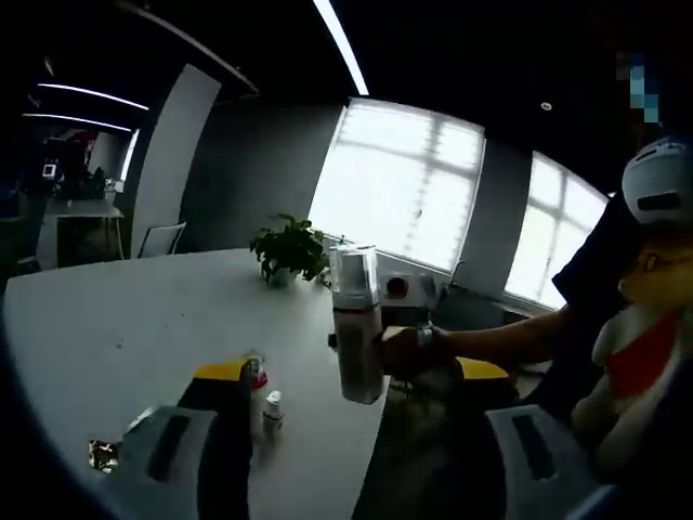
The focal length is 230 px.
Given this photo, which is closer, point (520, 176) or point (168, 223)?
point (520, 176)

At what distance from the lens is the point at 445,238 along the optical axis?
2398mm

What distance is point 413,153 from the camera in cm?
238.0

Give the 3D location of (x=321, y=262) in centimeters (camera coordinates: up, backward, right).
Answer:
(-1.9, -115.5, -15.1)

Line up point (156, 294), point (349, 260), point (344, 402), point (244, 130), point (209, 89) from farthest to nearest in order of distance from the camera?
point (244, 130) > point (209, 89) > point (156, 294) > point (344, 402) > point (349, 260)

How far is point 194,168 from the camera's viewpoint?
9.650 ft

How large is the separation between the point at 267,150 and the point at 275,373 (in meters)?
2.942

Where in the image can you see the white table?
(119, 325)

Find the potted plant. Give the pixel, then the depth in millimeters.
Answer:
(289, 249), 1014 millimeters

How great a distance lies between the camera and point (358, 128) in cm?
249.5

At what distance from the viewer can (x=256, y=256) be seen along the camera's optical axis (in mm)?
1495

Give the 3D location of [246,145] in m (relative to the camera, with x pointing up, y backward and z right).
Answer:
(1.618, -2.738, -1.494)

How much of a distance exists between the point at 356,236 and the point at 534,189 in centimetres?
232.0

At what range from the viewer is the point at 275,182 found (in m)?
2.687

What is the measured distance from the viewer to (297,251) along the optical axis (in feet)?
3.348

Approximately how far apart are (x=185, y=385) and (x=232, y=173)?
125.38 inches

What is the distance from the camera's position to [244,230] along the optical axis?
2821 millimetres

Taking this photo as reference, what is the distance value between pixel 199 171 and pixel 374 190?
2.816m

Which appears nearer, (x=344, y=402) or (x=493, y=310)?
(x=344, y=402)
